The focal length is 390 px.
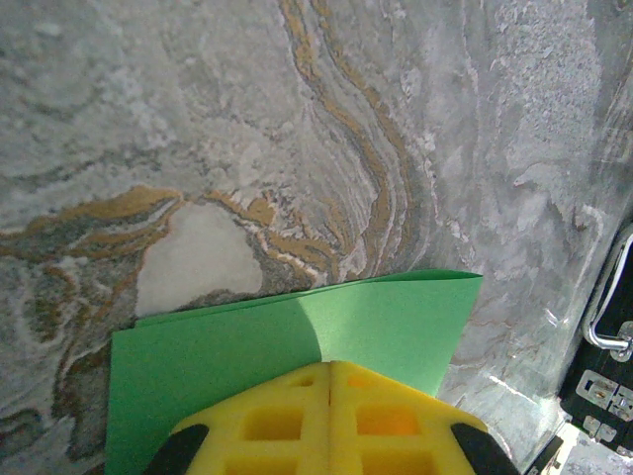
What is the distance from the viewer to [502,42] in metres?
0.10

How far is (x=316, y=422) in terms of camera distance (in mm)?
64

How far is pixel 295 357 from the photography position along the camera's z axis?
8.2 centimetres

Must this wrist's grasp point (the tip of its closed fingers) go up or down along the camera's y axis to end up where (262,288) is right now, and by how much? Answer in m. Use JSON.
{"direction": "up", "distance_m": 0.026}

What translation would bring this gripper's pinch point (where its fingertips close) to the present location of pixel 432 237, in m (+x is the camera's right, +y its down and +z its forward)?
(0.029, -0.035, 0.012)

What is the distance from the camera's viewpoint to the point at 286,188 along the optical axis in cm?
6.6

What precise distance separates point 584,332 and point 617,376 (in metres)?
0.06

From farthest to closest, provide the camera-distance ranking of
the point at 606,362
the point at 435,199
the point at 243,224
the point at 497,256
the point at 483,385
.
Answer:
1. the point at 606,362
2. the point at 483,385
3. the point at 497,256
4. the point at 435,199
5. the point at 243,224

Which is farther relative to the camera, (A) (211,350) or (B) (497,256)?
(B) (497,256)

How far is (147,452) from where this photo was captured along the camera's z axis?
0.213ft

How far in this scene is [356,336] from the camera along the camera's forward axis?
3.68 inches

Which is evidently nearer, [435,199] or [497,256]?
[435,199]

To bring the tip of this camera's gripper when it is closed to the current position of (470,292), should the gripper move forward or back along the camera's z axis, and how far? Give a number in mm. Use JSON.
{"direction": "forward", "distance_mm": 30}

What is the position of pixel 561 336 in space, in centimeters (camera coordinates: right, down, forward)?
(17.0, 7.0, 27.2)

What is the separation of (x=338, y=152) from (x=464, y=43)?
42mm

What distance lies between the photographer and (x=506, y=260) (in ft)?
0.49

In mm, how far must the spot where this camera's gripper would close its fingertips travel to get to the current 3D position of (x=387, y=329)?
21

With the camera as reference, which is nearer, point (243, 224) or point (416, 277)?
point (243, 224)

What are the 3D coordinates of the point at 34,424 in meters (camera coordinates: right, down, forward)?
(-0.039, 0.025, 0.052)

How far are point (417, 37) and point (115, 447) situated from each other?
90 mm

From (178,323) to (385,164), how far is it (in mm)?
50

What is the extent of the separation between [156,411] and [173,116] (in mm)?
47

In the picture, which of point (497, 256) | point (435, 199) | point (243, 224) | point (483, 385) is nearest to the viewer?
point (243, 224)

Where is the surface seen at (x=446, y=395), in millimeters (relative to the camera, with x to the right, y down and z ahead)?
(51, 64, 156)

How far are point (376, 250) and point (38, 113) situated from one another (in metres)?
0.07

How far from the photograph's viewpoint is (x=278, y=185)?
0.07 m

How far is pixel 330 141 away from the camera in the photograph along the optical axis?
69 millimetres
